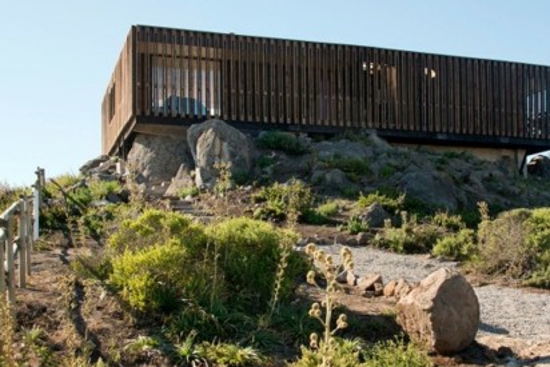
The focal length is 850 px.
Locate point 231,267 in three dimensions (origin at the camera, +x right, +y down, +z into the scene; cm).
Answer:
(-42, 82, 835)

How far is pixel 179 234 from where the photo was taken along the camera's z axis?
8.38 meters

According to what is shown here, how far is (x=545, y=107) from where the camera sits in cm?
2467

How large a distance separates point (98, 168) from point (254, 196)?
7396 millimetres

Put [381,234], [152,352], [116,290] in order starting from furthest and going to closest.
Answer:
[381,234] → [116,290] → [152,352]

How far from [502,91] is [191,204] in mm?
11430

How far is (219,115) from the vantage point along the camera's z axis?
841 inches

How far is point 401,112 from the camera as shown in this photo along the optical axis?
23.1 meters

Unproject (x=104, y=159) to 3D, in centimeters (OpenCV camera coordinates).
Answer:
(-484, -69, 2467)

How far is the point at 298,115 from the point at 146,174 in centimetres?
437

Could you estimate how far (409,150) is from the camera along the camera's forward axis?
22095 millimetres

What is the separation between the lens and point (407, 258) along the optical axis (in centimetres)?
1279

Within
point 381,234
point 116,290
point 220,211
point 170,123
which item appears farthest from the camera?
point 170,123

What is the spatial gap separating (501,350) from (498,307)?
6.91 ft

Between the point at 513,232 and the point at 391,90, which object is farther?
the point at 391,90

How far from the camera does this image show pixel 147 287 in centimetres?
751

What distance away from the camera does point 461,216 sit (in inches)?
634

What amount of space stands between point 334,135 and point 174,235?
556 inches

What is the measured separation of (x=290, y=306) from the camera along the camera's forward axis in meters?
8.18

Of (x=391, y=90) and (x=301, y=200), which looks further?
(x=391, y=90)

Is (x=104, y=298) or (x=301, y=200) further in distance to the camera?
(x=301, y=200)

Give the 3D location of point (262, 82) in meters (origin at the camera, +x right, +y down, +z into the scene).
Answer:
(-0.32, -2.60, 21.94)

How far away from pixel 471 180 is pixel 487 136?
4831 millimetres
